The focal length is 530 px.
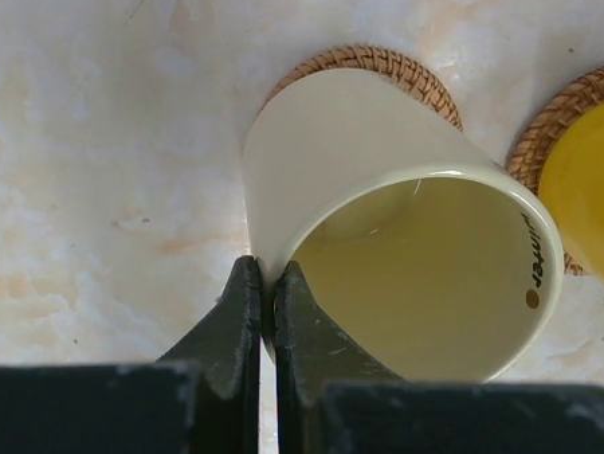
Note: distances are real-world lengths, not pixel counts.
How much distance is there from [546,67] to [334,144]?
0.486 ft

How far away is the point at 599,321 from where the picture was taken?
303 mm

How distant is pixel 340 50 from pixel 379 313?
0.365ft

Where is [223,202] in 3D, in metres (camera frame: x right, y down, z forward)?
(-0.037, -0.012, 0.244)

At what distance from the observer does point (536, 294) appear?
15.0 cm

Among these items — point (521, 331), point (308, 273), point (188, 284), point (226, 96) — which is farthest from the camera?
point (188, 284)

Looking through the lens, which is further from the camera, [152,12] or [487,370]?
[152,12]

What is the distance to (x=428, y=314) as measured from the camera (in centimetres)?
17.9

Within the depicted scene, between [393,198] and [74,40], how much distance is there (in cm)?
14.6

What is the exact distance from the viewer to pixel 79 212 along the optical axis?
0.236m

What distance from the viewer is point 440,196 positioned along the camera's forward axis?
19.7 centimetres

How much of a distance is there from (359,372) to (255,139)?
148 mm

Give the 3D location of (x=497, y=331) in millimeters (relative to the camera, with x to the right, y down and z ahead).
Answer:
(58, 31, 160)

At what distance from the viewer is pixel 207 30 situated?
213 millimetres

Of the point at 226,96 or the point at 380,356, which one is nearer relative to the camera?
the point at 380,356

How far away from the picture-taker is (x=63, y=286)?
0.249 meters

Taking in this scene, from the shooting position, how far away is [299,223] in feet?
0.402

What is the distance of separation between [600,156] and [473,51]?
0.224ft

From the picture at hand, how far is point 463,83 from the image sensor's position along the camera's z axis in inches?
9.37

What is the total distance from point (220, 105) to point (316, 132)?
0.082 m

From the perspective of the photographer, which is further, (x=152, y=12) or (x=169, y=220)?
(x=169, y=220)

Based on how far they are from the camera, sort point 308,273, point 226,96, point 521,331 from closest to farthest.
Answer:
1. point 521,331
2. point 308,273
3. point 226,96

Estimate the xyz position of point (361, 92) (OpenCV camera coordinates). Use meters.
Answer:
(0.021, -0.047, 0.183)
